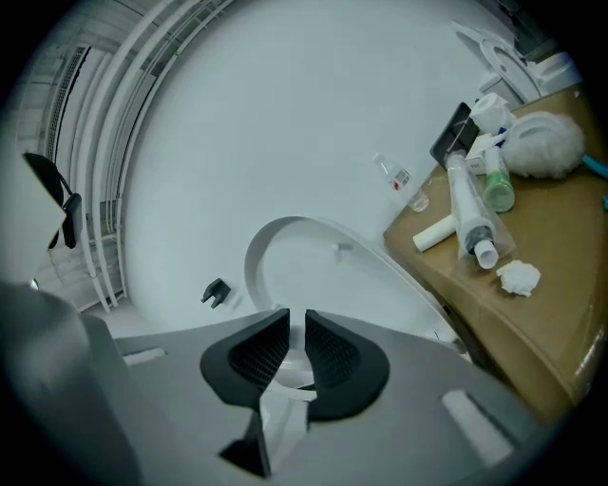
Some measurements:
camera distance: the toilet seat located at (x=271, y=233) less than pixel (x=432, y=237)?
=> no
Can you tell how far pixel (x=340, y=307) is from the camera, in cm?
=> It's about 32.9cm away.
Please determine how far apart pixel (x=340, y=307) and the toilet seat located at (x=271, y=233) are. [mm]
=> Somewhere around 255mm.
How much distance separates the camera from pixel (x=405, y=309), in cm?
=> About 25.9cm from the camera.
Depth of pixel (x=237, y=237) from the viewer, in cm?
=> The depth is 66.7cm.
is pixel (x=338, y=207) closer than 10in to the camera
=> no
